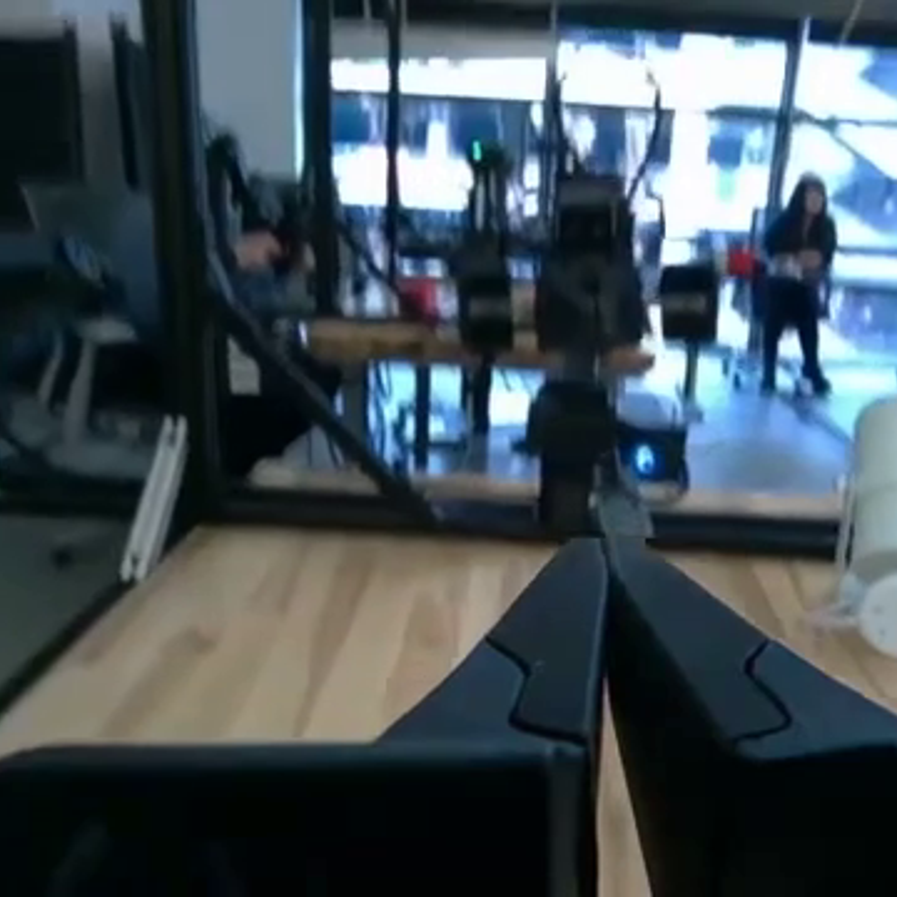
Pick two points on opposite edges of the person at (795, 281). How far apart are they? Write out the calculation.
Actual size ≈ 33.0 cm
Endpoints: (766, 280), (829, 283)
Apparent size = √((829 − 766)² + (283 − 280)²) = 63 px
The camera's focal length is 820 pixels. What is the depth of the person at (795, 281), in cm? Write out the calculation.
Depth = focal length × actual size / apparent size = 820 × 33.0 / 63 = 429.5 cm
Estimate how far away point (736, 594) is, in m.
0.725
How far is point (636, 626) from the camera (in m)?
0.088
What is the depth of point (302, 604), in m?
0.662
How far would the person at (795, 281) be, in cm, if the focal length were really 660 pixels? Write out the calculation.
Depth = focal length × actual size / apparent size = 660 × 33.0 / 63 = 345.7 cm
